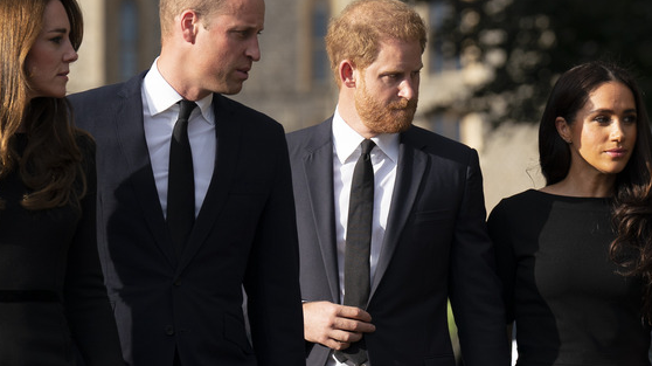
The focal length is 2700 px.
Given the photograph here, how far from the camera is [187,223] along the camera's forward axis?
293 inches

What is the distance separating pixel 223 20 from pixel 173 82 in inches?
11.7

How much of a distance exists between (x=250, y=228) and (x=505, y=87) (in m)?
23.9

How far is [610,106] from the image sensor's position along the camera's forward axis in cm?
852

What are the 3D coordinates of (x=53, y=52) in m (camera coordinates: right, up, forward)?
(-0.68, 0.33, 6.69)

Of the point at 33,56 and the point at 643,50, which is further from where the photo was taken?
the point at 643,50

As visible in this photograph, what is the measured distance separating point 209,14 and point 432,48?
82.7 feet

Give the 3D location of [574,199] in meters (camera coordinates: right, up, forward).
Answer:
(0.80, -0.05, 8.72)

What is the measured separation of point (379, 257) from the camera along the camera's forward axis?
8463mm

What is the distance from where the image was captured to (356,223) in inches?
335

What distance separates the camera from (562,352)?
27.3 feet

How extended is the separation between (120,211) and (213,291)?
1.11 feet

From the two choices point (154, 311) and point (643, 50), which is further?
point (643, 50)

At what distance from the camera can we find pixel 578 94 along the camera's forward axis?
28.4 ft

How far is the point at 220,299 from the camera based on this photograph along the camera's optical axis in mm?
7464

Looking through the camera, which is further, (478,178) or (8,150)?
(478,178)

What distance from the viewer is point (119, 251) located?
24.2 ft

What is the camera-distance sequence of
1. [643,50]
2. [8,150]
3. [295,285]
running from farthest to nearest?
[643,50]
[295,285]
[8,150]

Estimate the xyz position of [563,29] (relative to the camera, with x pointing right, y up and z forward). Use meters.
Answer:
(2.75, 1.77, 31.28)

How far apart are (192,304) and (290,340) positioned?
1.45 feet

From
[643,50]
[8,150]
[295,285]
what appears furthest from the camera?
[643,50]

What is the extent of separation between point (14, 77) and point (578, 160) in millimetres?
2722

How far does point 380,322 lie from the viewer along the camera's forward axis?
8.38 meters
